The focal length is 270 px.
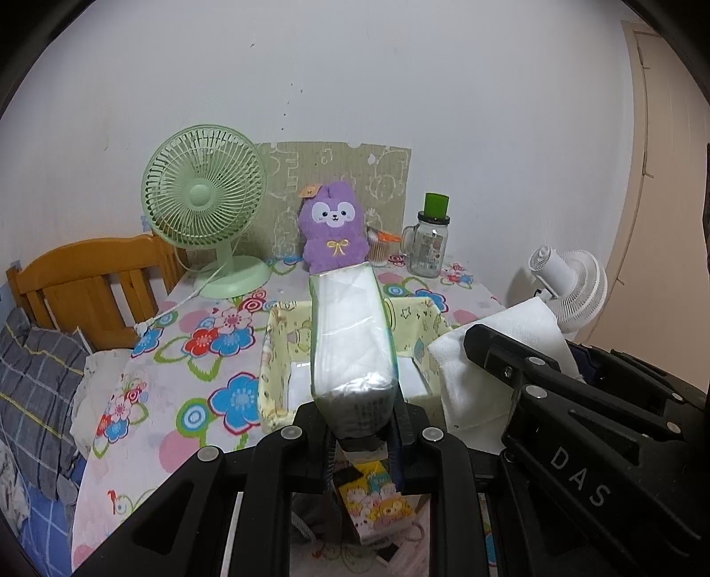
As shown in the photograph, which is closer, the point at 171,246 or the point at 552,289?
the point at 171,246

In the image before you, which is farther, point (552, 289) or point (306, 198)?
point (552, 289)

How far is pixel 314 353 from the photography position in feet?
0.251

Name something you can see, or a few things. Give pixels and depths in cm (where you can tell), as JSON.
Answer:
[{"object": "yellow fabric basket", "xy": [426, 329], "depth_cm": 32.7}, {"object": "purple plush toy", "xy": [333, 227], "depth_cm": 52.9}, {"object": "flowered tablecloth", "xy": [200, 355], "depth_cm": 35.1}, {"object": "tissue pack", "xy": [351, 337], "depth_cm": 7.8}, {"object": "green fan", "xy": [204, 204], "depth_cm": 34.5}, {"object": "glass jar", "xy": [428, 240]}]

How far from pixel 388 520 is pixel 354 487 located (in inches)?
1.73

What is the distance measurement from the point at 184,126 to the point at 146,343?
47.6 centimetres

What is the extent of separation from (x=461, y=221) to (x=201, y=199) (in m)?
0.635

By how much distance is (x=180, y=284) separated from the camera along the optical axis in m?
0.517

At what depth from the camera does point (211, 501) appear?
0.048m

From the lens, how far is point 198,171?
319 millimetres

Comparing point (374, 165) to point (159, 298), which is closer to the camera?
point (374, 165)

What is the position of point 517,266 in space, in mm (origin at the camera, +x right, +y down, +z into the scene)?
(541, -151, 810)

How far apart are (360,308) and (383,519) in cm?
18.5

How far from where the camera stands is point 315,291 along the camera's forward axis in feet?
0.310

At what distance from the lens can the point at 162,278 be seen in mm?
588

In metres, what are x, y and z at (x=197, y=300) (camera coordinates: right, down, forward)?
(-0.314, -0.020, 0.468)

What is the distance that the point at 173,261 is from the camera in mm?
545

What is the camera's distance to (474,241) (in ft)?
2.399
